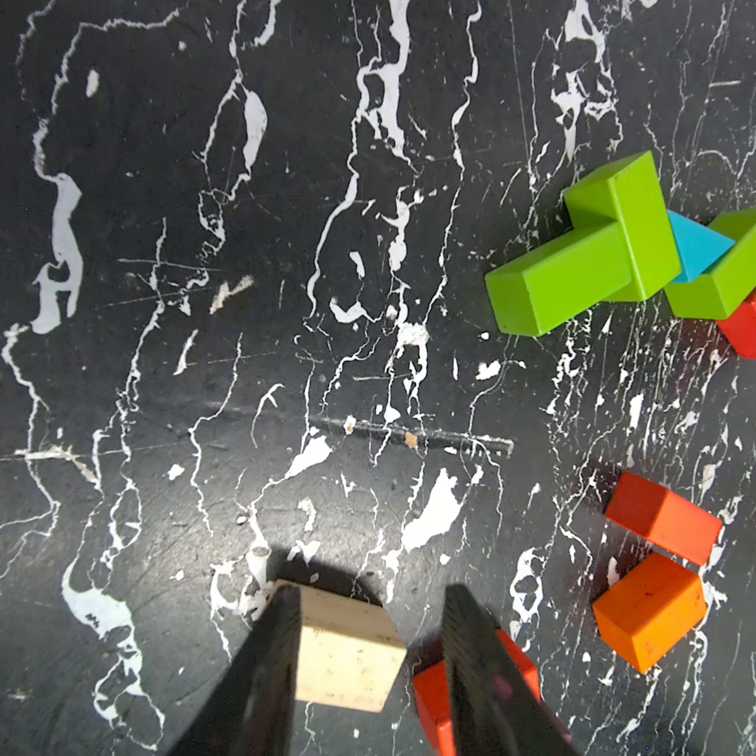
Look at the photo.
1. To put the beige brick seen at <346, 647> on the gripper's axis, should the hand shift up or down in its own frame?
down
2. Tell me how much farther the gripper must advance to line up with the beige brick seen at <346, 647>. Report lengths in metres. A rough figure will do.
0.05
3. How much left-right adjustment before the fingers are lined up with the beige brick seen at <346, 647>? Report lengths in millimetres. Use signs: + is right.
-13
